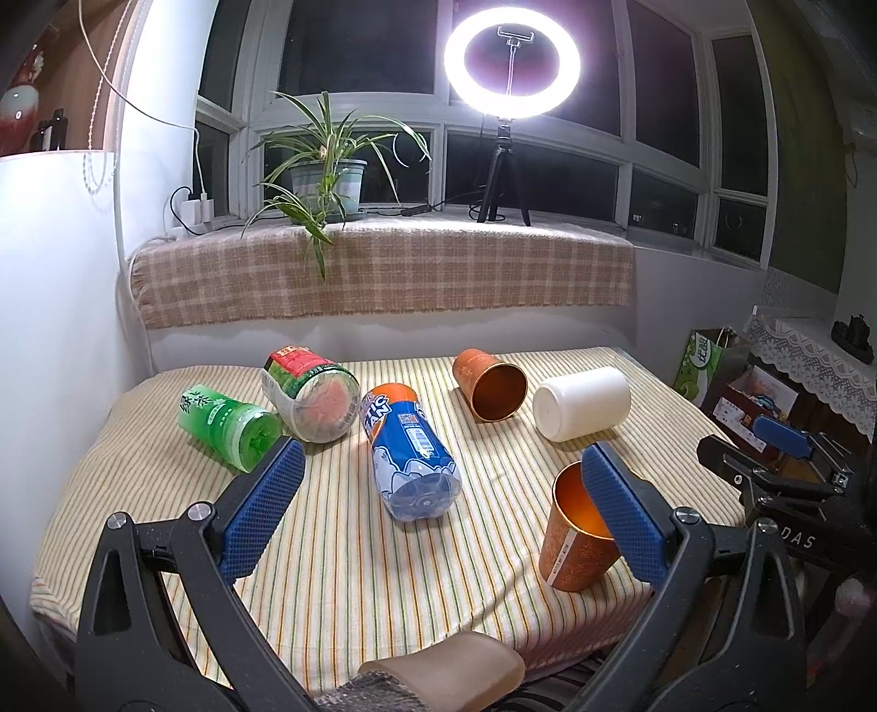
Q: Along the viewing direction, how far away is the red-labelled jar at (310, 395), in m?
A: Approx. 0.289 m.
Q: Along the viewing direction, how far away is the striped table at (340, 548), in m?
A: Approx. 0.214 m.
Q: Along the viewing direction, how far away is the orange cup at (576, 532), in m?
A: Approx. 0.153 m.
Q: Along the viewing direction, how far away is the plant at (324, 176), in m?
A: Approx. 0.397 m.
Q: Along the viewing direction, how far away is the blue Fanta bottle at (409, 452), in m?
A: Approx. 0.234 m.
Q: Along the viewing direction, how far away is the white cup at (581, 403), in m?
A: Approx. 0.312 m.
